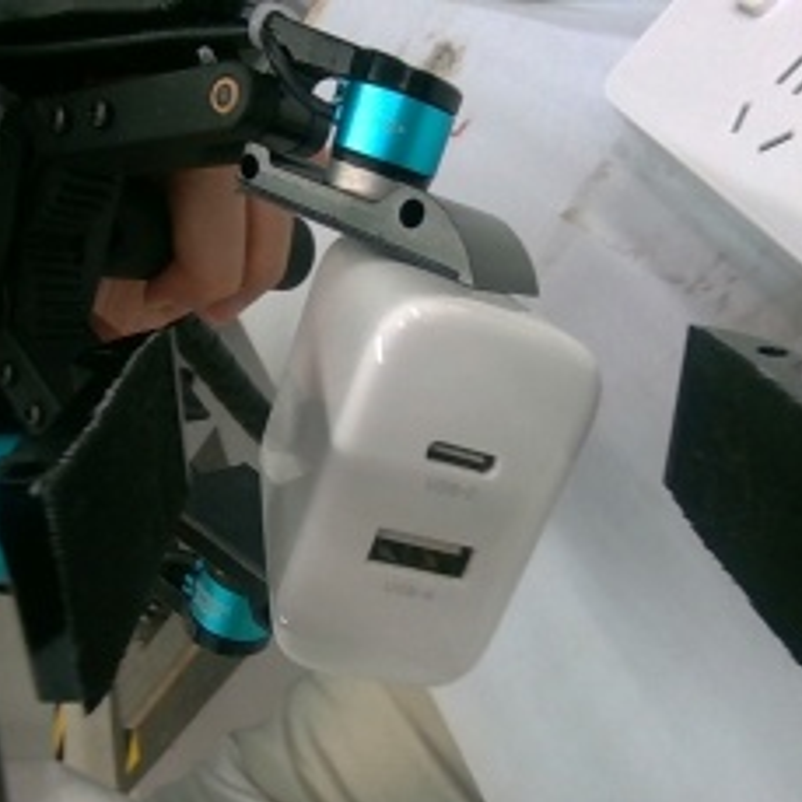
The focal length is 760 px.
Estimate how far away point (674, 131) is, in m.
0.202
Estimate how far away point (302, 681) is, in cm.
45.8
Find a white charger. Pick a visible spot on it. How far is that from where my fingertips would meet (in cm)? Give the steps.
Where the fingertips would meet: pixel (427, 463), depth ≈ 11.2 cm
White charger: pixel (436, 397), depth ≈ 8.3 cm
Ahead = object depth - fingertip depth = 8.3 - 11.2 = -2.9 cm
Right of the fingertips ≈ -0.1 cm
Down from the fingertips ≈ -0.9 cm
Straight-line distance = sqrt(ahead^2 + right^2 + down^2) = sqrt((-2.9)^2 + (-0.1)^2 + (-0.9)^2) = 3.0 cm
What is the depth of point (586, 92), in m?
0.279
